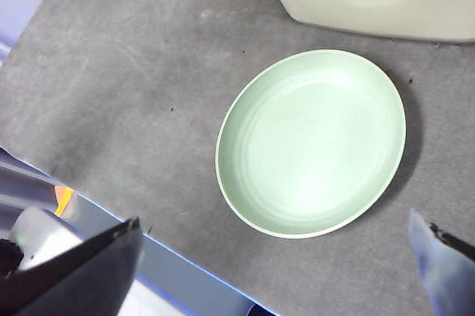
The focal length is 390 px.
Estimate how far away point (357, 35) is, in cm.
42.3
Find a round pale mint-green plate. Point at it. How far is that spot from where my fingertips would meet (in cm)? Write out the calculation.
Where the fingertips would meet: at (279, 227), depth: about 13.4 cm
Round pale mint-green plate: at (247, 106), depth: about 42.8 cm
Forward = object depth - fingertip depth = 42.8 - 13.4 = 29.4 cm
Right of the fingertips: about -3.6 cm
Down from the fingertips: about -7.7 cm
Distance = sqrt(forward^2 + right^2 + down^2) = sqrt(29.4^2 + (-3.6)^2 + (-7.7)^2) = 30.6 cm
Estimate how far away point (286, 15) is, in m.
0.48
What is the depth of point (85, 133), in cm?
56.3
